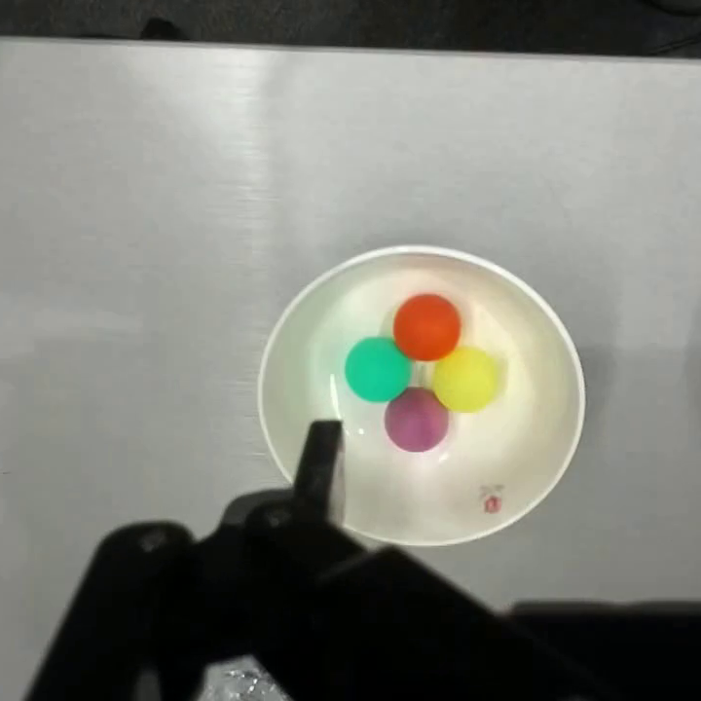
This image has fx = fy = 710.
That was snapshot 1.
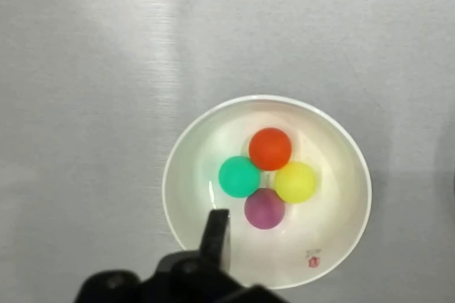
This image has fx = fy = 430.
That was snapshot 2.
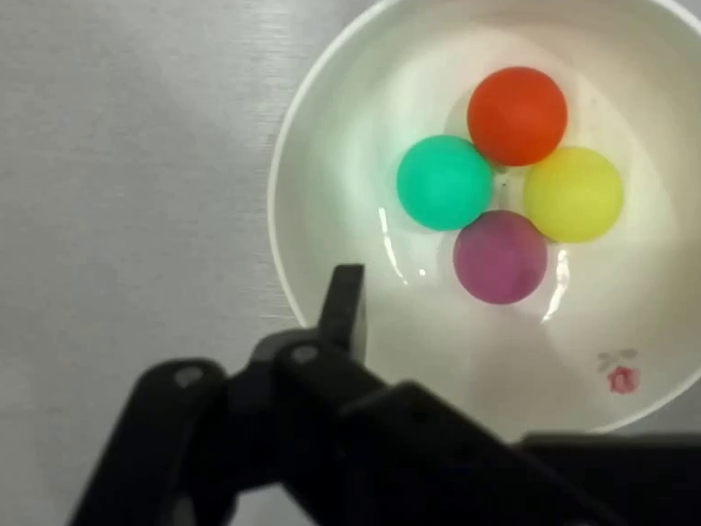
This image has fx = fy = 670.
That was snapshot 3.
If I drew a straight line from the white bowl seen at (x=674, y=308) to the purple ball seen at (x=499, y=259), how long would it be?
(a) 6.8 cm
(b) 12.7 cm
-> a
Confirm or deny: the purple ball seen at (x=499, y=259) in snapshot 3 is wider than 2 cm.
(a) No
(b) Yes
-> b
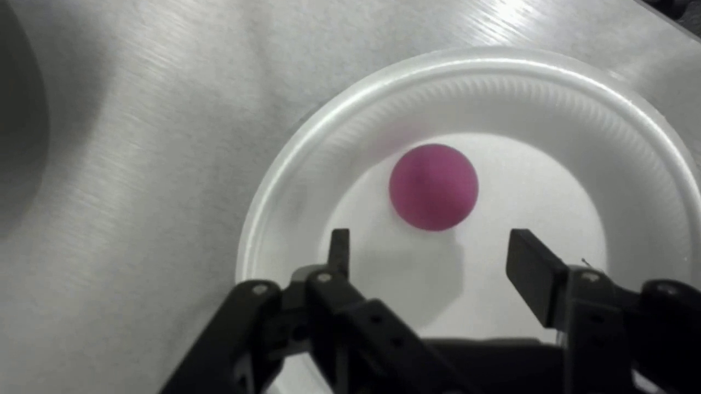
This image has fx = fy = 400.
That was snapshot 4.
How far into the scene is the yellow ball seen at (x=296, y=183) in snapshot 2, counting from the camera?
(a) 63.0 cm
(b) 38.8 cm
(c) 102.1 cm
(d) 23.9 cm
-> b
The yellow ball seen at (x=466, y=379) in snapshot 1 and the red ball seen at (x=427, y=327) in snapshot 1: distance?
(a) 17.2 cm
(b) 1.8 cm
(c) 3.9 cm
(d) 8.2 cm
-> c
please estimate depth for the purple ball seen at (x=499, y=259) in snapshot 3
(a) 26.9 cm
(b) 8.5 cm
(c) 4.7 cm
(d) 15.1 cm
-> a
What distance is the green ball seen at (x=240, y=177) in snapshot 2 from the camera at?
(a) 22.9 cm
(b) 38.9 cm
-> b
